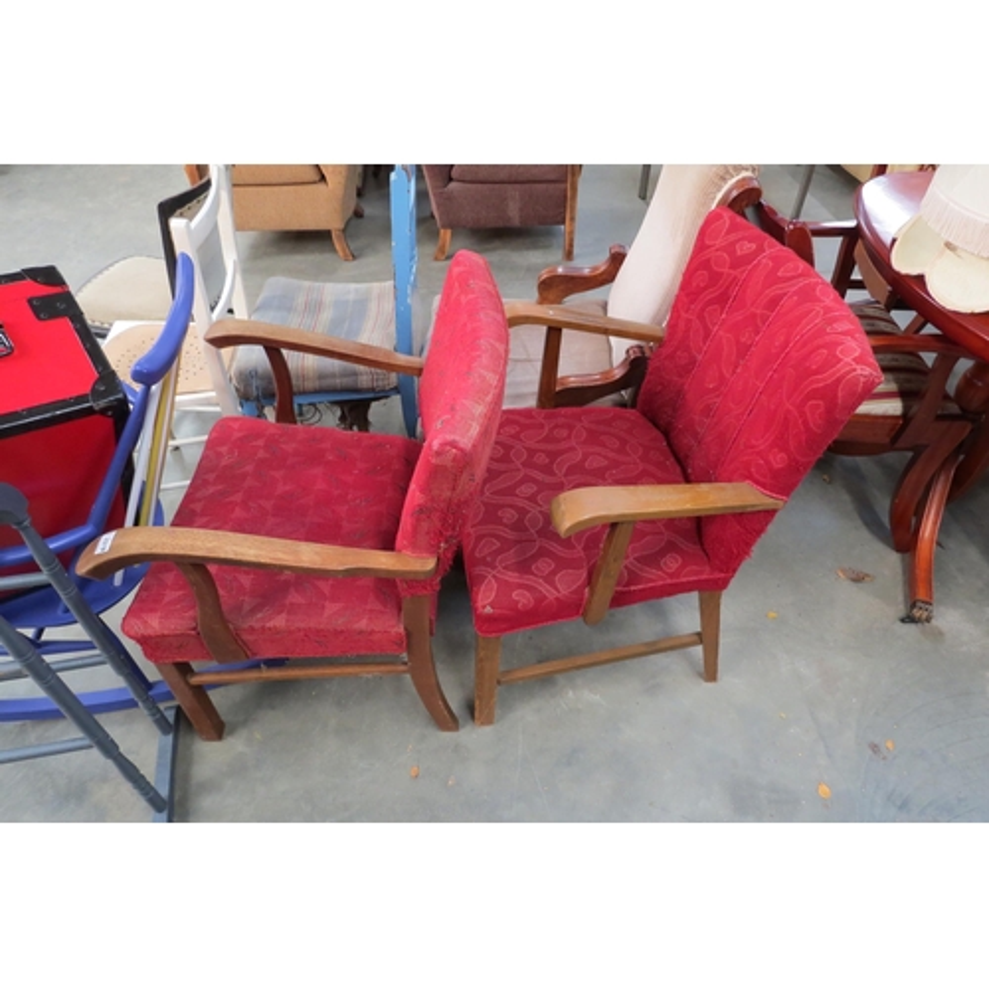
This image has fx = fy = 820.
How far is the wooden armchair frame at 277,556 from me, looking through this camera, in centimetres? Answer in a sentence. The range from the camera to the wooden armchair frame at 277,556 is 107 cm.
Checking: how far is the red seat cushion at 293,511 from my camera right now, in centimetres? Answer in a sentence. The range from the camera to the red seat cushion at 293,511 is 130 cm.
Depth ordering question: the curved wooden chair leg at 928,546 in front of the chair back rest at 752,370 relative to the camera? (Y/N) N
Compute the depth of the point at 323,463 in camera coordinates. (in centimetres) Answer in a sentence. The distance between the lens and the point at 323,463 is 138 cm.
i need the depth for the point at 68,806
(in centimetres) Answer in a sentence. Seen from the camera, the point at 68,806 lies at a depth of 138 cm.
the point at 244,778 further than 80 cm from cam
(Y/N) Y
